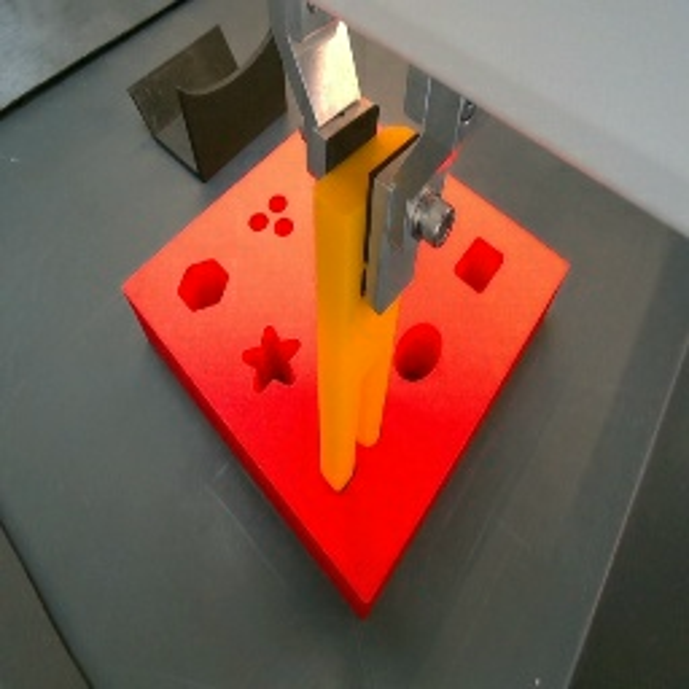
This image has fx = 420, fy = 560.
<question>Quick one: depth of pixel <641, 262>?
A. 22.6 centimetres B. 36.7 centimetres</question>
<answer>B</answer>
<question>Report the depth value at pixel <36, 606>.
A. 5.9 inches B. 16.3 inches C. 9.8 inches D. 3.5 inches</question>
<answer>C</answer>
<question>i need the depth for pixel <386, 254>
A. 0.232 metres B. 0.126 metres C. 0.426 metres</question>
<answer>B</answer>
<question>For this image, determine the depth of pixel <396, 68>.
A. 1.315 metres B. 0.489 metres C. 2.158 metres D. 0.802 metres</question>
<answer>B</answer>
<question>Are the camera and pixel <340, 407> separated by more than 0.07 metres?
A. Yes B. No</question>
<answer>A</answer>
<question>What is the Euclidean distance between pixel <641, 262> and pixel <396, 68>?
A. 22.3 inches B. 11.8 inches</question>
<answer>B</answer>
